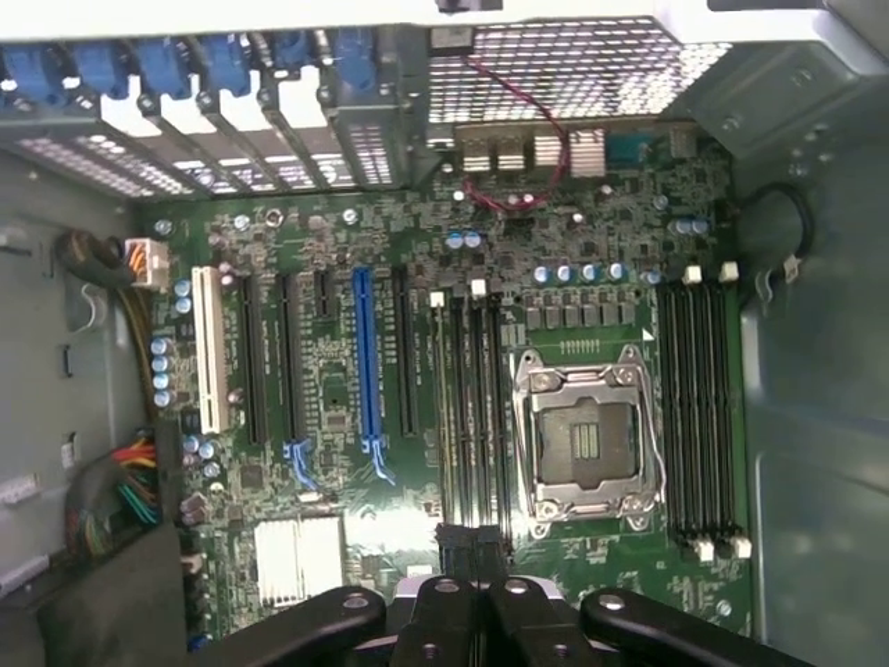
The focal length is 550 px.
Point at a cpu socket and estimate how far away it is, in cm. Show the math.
Position in the image: (591, 462)
Opposite edges: (585, 366), (592, 517)
Span in the image = √((592 - 585)² + (517 - 366)²) = 151 px
True span ≈ 8.4 cm
Depth = focal length · true span / span in the image = 550 · 8.4 / 151 = 30.6 cm
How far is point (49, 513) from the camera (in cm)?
22.3
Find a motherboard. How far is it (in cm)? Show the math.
Position in the image: (391, 367)
Opposite edges: (164, 413), (740, 380)
Span in the image = √((740 - 164)² + (413 - 380)²) = 577 px
True span ≈ 32.3 cm
Depth = focal length · true span / span in the image = 550 · 32.3 / 577 = 30.8 cm
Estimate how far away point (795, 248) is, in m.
0.264
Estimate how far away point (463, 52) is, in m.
0.173
